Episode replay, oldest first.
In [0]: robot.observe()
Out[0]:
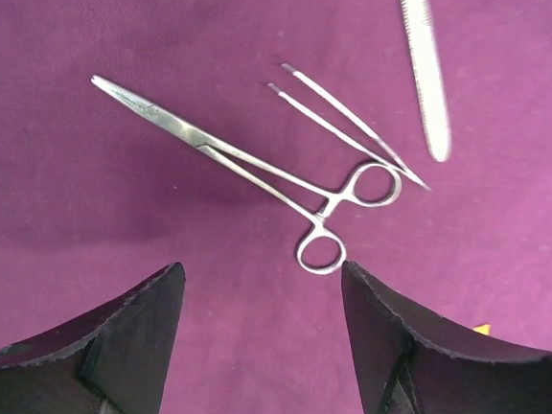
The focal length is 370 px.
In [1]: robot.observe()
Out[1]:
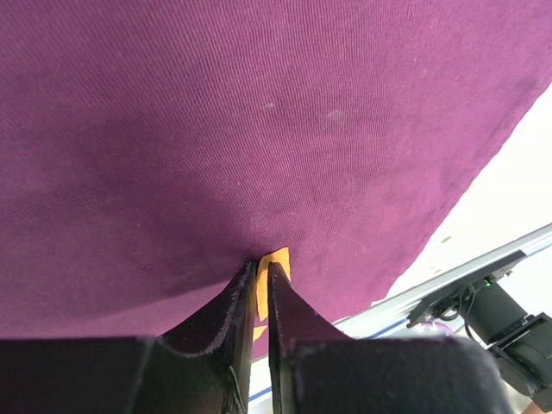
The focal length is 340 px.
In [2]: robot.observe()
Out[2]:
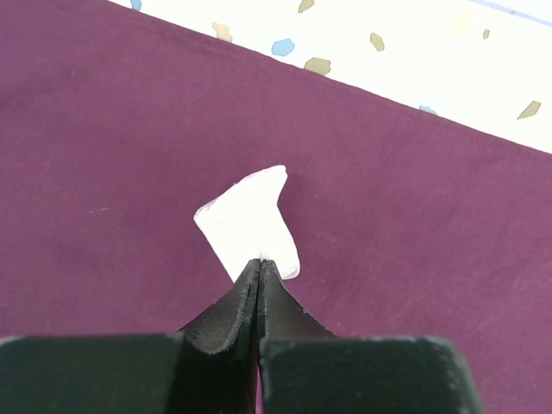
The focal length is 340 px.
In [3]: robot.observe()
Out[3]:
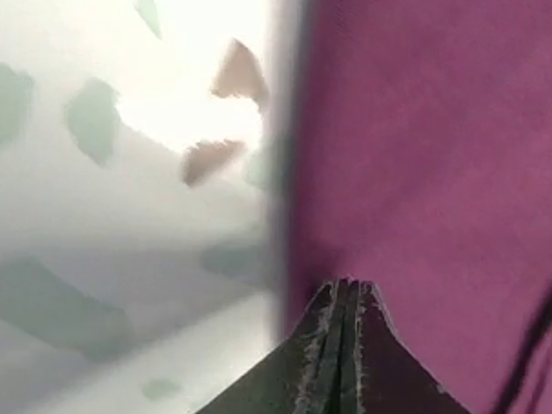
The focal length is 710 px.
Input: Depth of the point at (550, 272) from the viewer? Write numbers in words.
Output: two hundred five millimetres
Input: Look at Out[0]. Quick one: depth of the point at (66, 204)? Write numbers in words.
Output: one hundred fifty millimetres
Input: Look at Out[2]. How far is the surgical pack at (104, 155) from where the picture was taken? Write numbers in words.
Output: two hundred twenty-two millimetres
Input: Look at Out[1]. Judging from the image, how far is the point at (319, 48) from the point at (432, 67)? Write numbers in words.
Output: forty-eight millimetres
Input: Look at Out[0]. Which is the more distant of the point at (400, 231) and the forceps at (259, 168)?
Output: the point at (400, 231)
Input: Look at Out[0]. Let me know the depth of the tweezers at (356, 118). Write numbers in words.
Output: one hundred sixty-three millimetres
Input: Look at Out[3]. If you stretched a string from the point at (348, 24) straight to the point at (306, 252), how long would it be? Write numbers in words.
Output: fifty millimetres
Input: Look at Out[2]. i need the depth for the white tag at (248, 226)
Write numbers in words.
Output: two hundred eleven millimetres
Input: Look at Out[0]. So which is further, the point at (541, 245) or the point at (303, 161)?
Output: the point at (541, 245)
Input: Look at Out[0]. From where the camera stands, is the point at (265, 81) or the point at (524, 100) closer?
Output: the point at (265, 81)
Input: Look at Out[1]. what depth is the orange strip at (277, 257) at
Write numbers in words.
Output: one hundred forty-seven millimetres
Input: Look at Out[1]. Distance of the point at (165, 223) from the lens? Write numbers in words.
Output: one hundred three millimetres
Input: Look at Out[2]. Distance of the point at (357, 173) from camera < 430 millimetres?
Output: yes
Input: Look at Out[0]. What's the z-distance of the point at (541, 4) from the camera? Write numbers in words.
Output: one hundred fifty-nine millimetres
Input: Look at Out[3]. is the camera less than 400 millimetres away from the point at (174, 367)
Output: yes
